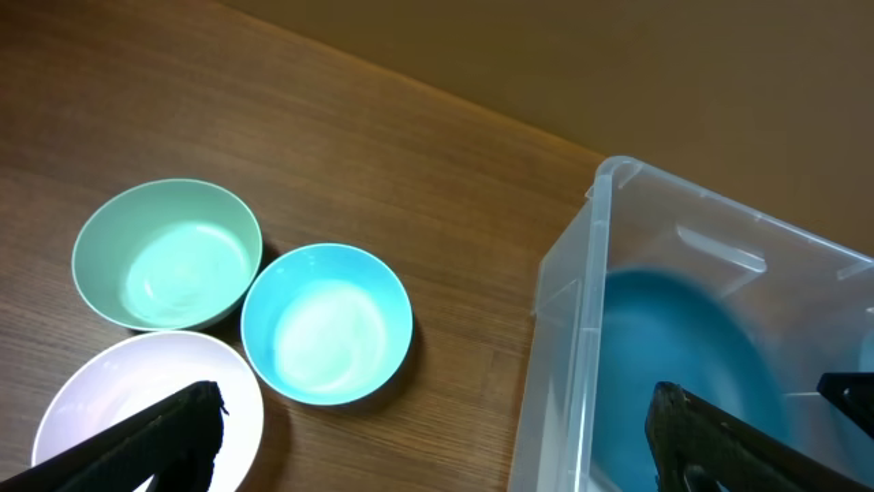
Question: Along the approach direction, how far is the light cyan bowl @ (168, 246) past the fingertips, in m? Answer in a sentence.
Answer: The axial distance from the jaws to the light cyan bowl @ (168, 246) is 0.251 m.

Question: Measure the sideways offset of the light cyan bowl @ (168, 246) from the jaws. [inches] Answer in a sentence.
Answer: The lateral move that lines the hand up with the light cyan bowl @ (168, 246) is 8.6 in left.

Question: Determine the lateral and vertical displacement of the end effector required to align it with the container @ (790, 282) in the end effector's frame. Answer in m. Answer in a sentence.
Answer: Aligning the claw with the container @ (790, 282) in gripper coordinates takes 0.315 m right and 0.128 m down.

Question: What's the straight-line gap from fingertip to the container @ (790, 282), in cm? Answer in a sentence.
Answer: The gap from the gripper tips to the container @ (790, 282) is around 43.3 cm.

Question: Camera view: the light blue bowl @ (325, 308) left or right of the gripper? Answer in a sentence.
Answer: In this image, the light blue bowl @ (325, 308) sits on the gripper's left.

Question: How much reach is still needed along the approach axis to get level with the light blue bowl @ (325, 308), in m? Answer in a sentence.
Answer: The remaining forward travel before the fingers are even with the light blue bowl @ (325, 308) is 0.235 m.

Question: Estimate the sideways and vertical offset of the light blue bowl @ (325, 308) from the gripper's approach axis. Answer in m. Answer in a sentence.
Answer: In the gripper frame, pointing the fingers straight at the light blue bowl @ (325, 308) calls for a shift of 0.093 m left and 0.133 m down.

